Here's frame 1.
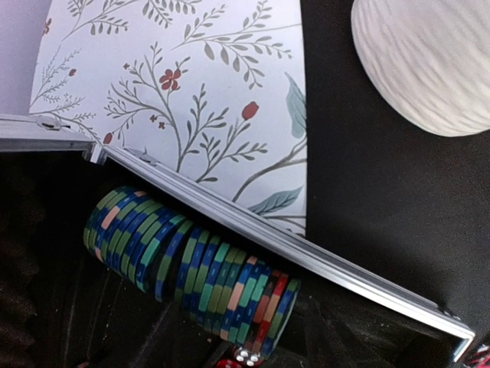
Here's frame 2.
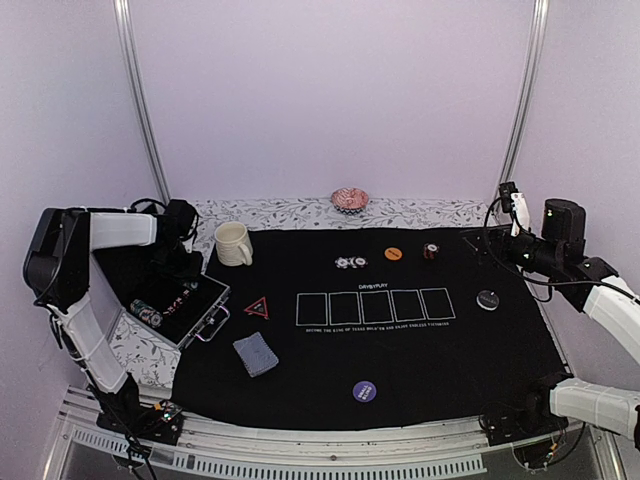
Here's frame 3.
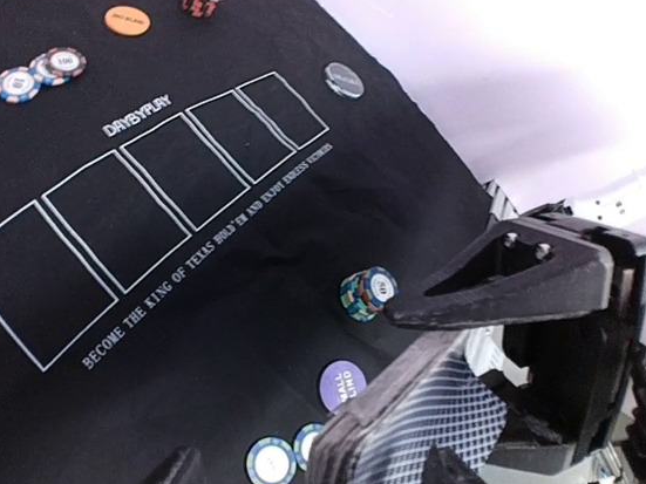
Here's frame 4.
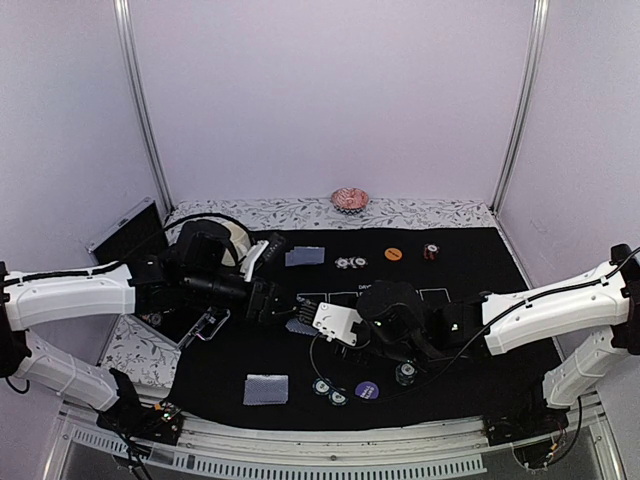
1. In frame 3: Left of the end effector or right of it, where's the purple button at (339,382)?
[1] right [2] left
1
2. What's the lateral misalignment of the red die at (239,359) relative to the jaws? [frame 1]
Left: 2 mm.
